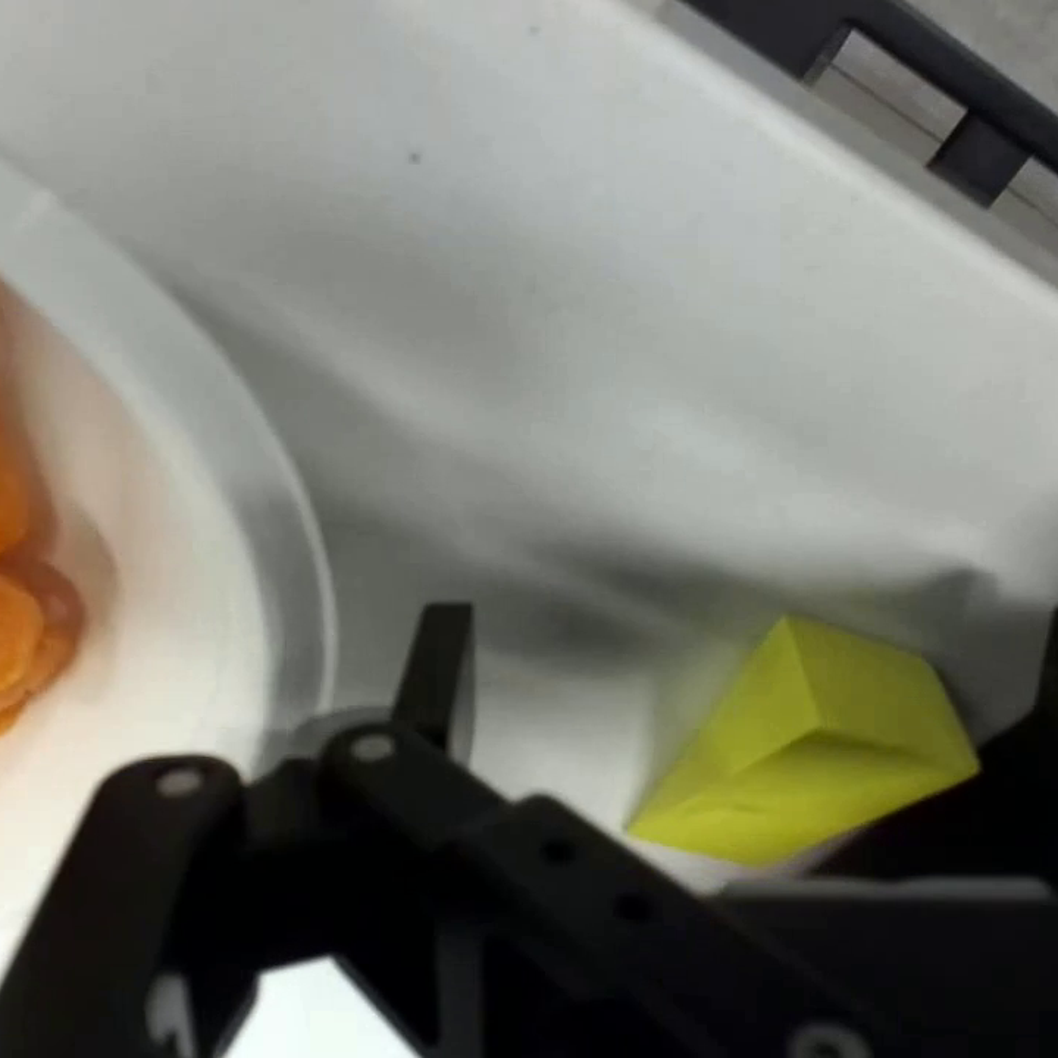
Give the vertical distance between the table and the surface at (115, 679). About 2.1 cm
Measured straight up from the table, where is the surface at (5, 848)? About 2.8 cm
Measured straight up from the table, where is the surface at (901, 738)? About 2.2 cm
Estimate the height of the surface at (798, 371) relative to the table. About 0.0 cm
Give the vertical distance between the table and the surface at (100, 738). About 2.4 cm
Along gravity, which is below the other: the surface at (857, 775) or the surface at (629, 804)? The surface at (629, 804)
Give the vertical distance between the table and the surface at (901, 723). About 1.9 cm
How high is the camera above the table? About 13.1 cm
